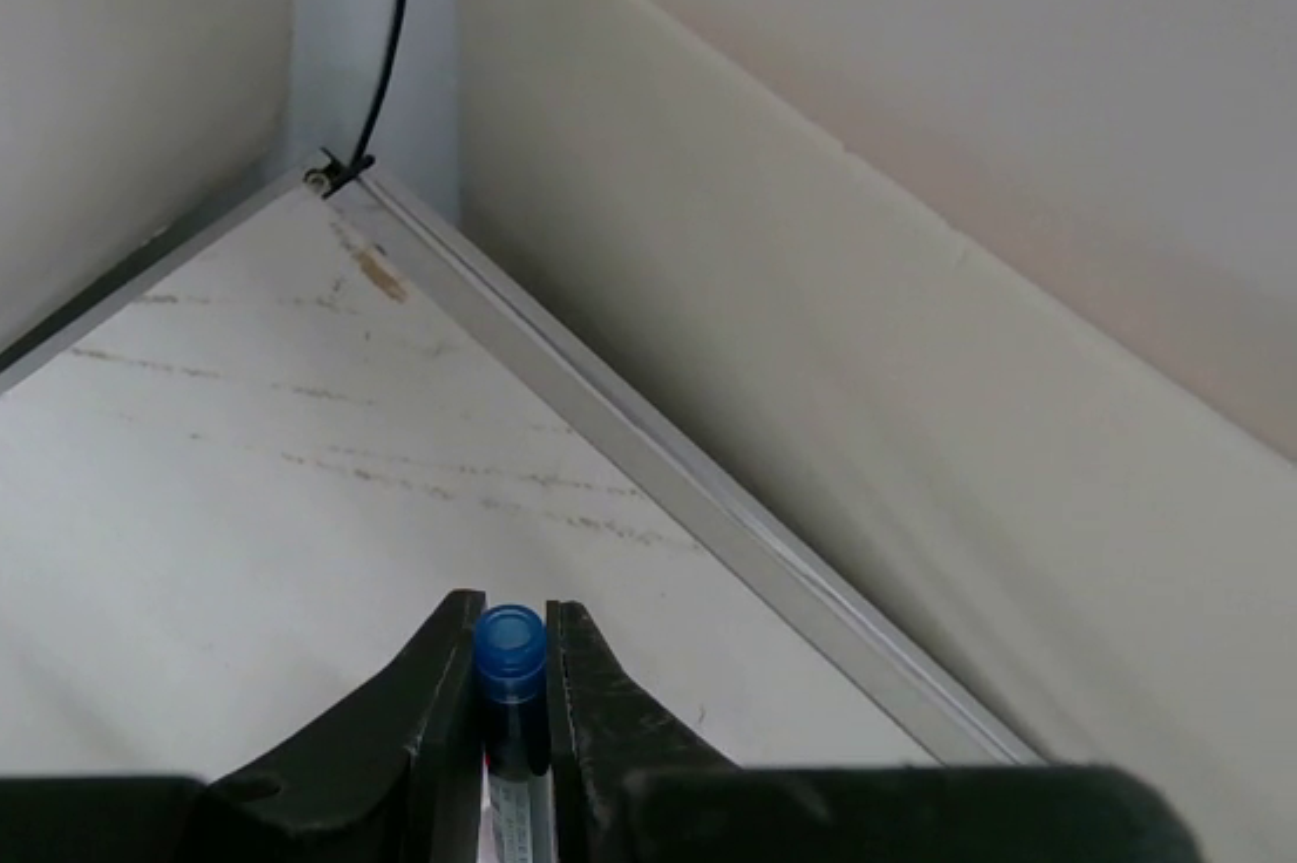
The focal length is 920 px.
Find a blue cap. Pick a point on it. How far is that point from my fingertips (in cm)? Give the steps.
Where the fingertips would meet: pixel (517, 615), depth ≈ 14.9 cm
Blue cap: pixel (512, 632), depth ≈ 12.8 cm
Ahead = object depth − fingertip depth = 12.8 − 14.9 = -2.1 cm
Right of the fingertips ≈ 0.0 cm
Down from the fingertips ≈ 0.0 cm
Distance = √(ahead² + right² + down²) = √((-2.1)² + 0.0² + 0.0²) = 2.1 cm
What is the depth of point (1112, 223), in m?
0.27
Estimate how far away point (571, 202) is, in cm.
43.0
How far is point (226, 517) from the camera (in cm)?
36.2
